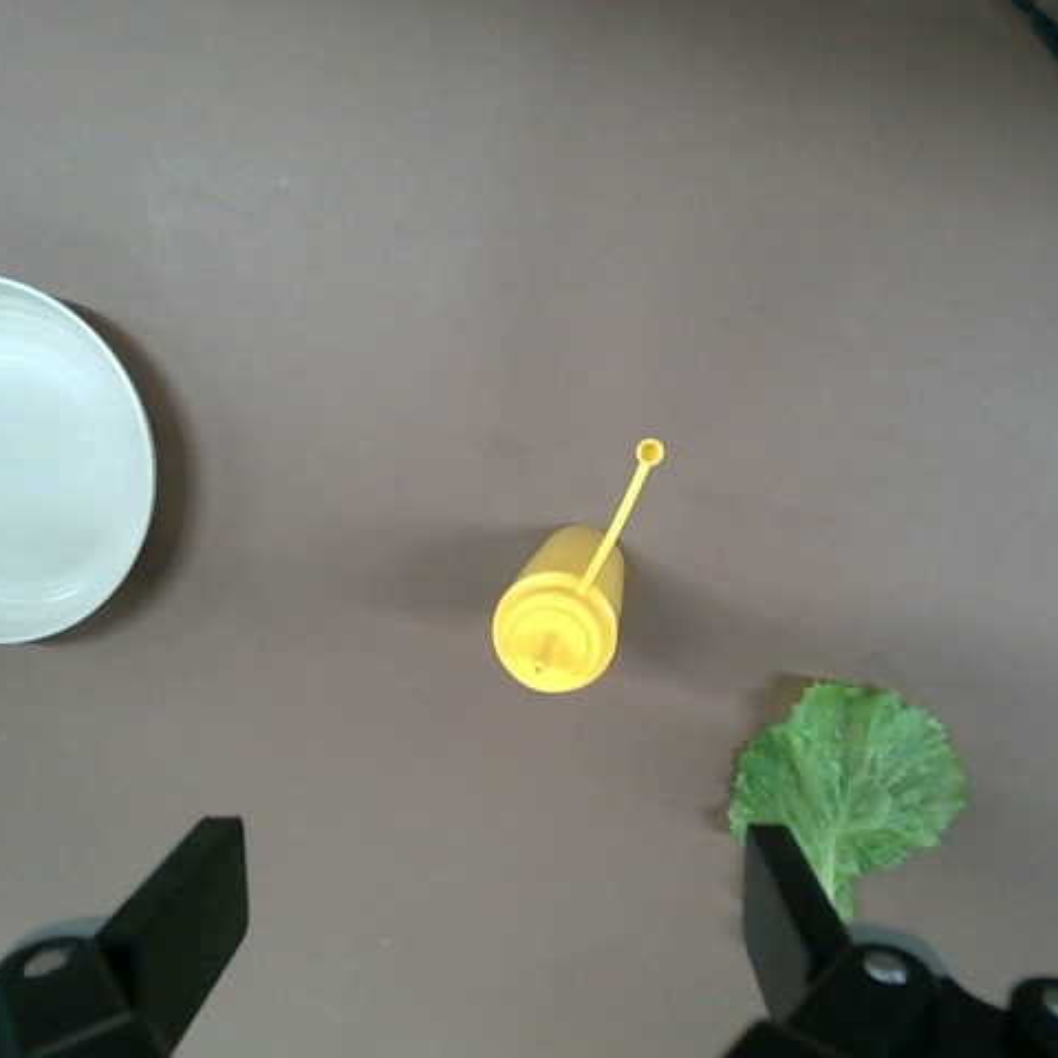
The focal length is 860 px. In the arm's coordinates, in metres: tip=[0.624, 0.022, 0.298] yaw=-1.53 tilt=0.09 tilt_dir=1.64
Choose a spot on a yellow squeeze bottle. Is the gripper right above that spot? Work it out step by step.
Yellow squeeze bottle: pixel (556, 618)
Going straight down, the gripper lands at: (560, 650)
Gap right in the picture ≈ -0.002 m
Gap up in the picture ≈ 0.011 m
Picture right, in the arm's axes = (cos(yaw), sin(yaw)) = (cos(-1.53), sin(-1.53)) = (0.041, -0.999)
Picture up, in the arm's axes = (-sin(yaw), cos(yaw)) = (0.999, 0.041)
Move = gap right × picture right + gap up × picture up = -0.002 × (0.041, -0.999) + 0.011 × (0.999, 0.041) = (0.011, 0.002) m
New position = tip + move = (0.624, 0.022) + (0.011, 0.002) = (0.635, 0.024) m
Distance to move = √(0.011² + 0.002²) = 0.011 m
Lined up (within 0.02 m)? 0.011 < 0.02, so yes
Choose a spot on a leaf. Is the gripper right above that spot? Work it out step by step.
Leaf: pixel (858, 772)
Going straight down, the gripper lands at: (560, 650)
Gap right in the picture ≈ 0.144 m
Gap up in the picture ≈ -0.101 m
Picture right, in the arm's axes = (cos(yaw), sin(yaw)) = (cos(-1.53), sin(-1.53)) = (0.041, -0.999)
Picture up, in the arm's axes = (-sin(yaw), cos(yaw)) = (0.999, 0.041)
Move = gap right × picture right + gap up × picture up = 0.144 × (0.041, -0.999) + (-0.101) × (0.999, 0.041) = (-0.095, -0.148) m
New position = tip + move = (0.624, 0.022) + (-0.095, -0.148) = (0.529, -0.126) m
Distance to move = √((-0.095)² + (-0.148)²) = 0.176 m
Lined up (within 0.02 m)? 0.176 ≥ 0.02, so no
